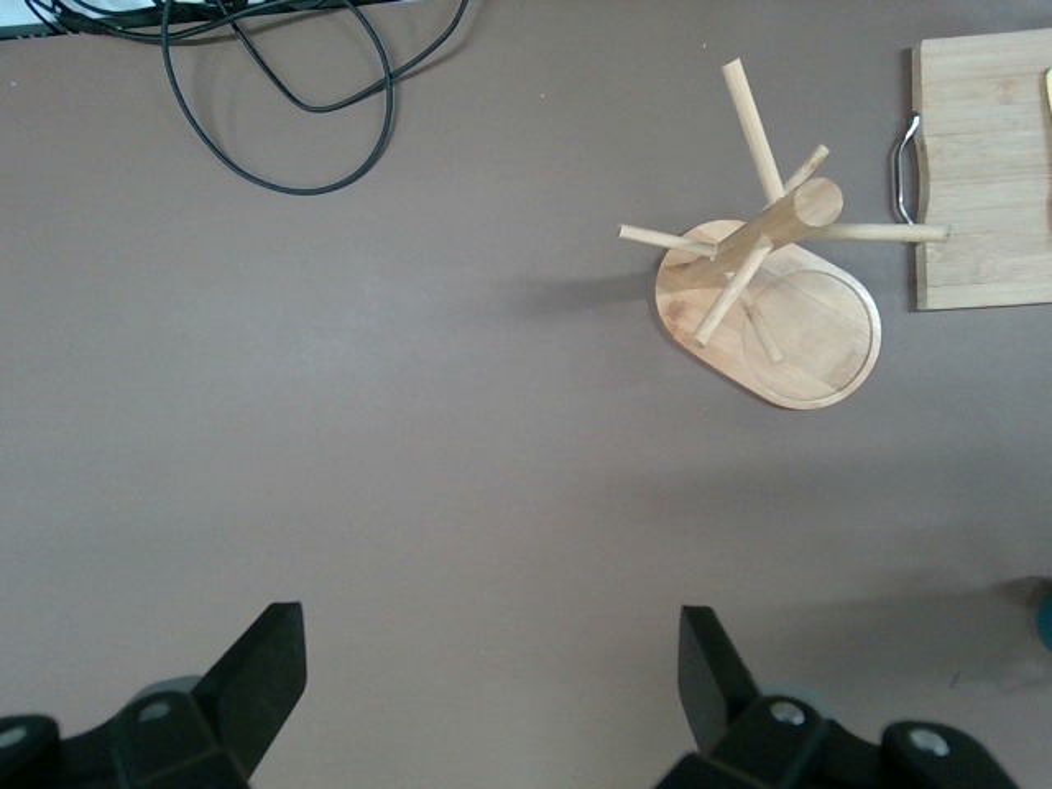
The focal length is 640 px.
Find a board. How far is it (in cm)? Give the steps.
Position in the image: (987, 165)
Edge pixels: (981, 35), (981, 308)
Size in pixels = 308 - 35 = 273 px
Actual size ≈ 23.9 cm
Depth = focal length * actual size / size in pixels = 640 * 23.9 / 273 = 56.0 cm
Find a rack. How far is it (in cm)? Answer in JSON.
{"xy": [773, 296], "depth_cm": 58.9}
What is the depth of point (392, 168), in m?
0.607
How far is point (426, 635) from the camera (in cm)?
63.4
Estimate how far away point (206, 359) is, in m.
0.625
